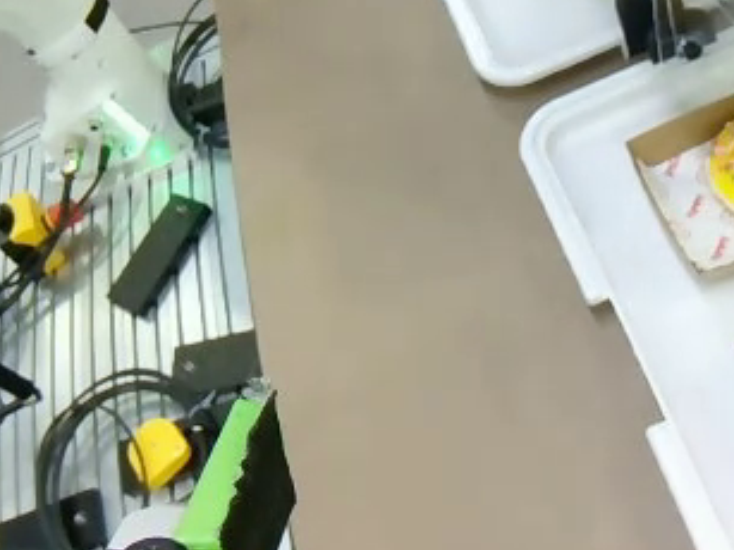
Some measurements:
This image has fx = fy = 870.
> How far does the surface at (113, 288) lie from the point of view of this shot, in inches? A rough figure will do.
About 38 in
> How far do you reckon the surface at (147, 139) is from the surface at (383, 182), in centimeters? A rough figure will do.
About 46 cm
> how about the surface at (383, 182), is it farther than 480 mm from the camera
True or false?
True
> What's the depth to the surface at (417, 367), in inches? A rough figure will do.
About 25 in
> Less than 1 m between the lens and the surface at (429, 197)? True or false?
True
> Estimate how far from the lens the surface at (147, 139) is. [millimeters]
About 1066 mm
